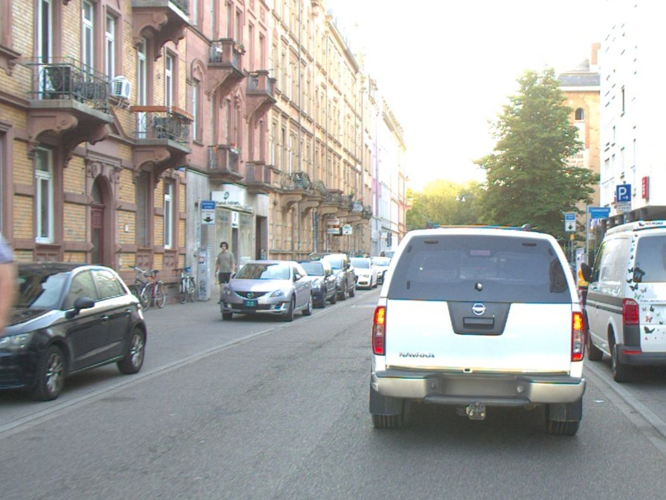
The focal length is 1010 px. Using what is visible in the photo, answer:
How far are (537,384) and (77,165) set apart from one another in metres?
18.3

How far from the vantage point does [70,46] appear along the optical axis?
23.7 m

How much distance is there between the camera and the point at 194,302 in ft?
106

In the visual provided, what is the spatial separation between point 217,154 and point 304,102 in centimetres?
2011

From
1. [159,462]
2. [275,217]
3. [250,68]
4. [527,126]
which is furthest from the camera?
[527,126]

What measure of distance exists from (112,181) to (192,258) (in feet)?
24.6

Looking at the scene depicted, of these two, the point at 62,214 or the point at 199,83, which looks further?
the point at 199,83

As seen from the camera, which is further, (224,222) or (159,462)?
(224,222)

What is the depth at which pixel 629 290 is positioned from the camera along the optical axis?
477 inches

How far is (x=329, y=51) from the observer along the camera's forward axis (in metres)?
67.3

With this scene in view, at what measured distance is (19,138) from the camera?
69.0 feet

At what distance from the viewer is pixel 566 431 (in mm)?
8515

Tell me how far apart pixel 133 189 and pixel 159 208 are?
2245 millimetres

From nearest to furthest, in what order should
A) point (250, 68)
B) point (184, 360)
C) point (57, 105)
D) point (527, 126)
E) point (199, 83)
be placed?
point (184, 360) < point (57, 105) < point (199, 83) < point (250, 68) < point (527, 126)

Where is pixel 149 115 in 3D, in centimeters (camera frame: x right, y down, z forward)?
(-529, -372, 2966)

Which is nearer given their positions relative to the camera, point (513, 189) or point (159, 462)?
point (159, 462)

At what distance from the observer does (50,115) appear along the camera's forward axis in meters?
21.5

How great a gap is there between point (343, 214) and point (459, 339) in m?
60.8

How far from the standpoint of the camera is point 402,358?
25.9ft

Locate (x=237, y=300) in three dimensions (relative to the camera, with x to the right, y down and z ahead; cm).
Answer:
(-231, 117, 2469)

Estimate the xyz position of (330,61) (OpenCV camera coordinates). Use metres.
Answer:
(-0.16, -11.99, 67.55)

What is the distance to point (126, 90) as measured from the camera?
26.6 meters

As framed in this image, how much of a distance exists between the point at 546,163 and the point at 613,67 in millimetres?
10832
